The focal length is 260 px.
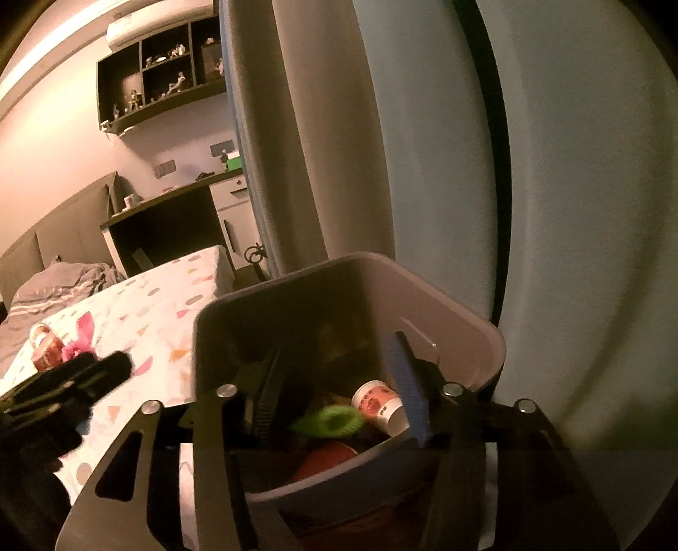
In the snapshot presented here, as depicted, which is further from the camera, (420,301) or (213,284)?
(213,284)

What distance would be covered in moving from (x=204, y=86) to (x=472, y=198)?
69.68 inches

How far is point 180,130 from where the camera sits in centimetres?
140.3

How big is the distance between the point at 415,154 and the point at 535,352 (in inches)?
6.93

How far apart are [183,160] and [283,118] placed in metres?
1.675

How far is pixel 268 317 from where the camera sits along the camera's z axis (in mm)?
306

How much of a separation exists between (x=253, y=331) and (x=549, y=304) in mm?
296

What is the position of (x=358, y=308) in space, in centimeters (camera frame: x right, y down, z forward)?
(2.8, 4.2, 35.4)

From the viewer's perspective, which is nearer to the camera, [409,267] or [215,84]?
[409,267]

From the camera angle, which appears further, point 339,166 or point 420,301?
point 339,166

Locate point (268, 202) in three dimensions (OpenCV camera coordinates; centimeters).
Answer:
(-11.3, -12.1, 40.2)

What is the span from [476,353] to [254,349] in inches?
9.80

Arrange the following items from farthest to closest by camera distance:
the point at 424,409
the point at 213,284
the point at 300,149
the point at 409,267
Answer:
the point at 213,284 > the point at 300,149 > the point at 409,267 > the point at 424,409

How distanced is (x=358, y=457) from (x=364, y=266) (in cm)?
24.1

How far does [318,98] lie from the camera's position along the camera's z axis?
0.251m

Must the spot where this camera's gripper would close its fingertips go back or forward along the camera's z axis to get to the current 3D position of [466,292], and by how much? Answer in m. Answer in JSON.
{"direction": "forward", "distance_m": 0.074}

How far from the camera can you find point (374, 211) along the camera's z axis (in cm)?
30.4

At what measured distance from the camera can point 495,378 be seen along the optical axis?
14.9 centimetres

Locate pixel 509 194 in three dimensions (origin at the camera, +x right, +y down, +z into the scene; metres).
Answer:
(0.122, -0.059, 0.151)

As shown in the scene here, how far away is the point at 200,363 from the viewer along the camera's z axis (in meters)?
0.196

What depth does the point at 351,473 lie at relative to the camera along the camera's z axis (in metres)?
0.112

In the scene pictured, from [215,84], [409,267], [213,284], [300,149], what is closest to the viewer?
[409,267]

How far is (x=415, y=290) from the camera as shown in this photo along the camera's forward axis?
0.853ft

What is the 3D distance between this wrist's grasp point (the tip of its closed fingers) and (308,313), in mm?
202

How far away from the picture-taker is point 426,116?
163 millimetres

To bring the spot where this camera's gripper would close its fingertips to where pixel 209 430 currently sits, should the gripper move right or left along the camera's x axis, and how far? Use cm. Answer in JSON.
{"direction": "left", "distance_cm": 3.6}

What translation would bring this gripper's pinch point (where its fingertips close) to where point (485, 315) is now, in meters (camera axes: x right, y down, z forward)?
(0.120, -0.005, 0.062)
